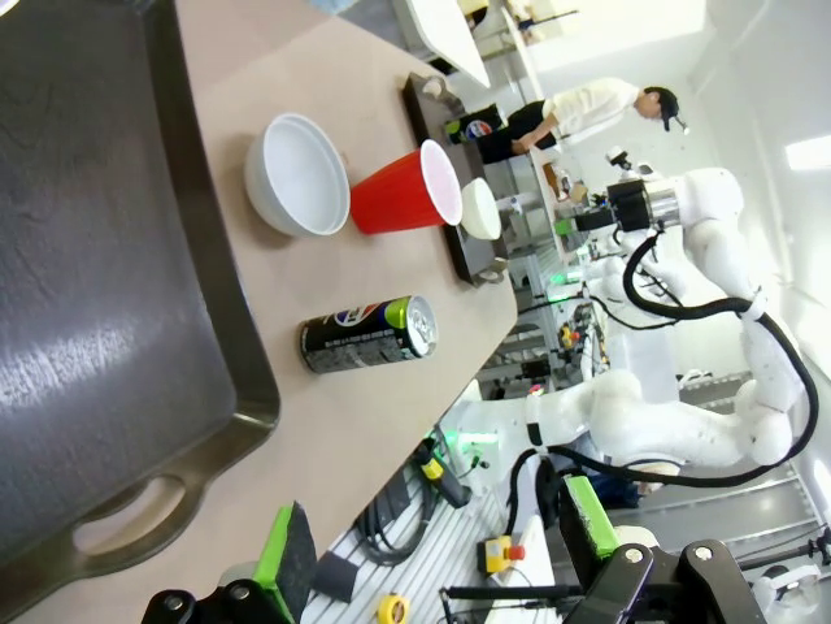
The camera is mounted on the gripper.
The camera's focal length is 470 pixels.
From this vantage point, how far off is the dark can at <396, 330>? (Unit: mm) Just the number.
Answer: 375
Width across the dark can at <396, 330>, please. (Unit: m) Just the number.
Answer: 0.050
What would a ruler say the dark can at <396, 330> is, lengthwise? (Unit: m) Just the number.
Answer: 0.127
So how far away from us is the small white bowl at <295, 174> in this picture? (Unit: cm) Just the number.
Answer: 43.4
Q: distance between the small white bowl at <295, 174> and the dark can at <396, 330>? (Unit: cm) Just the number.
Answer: 18.9
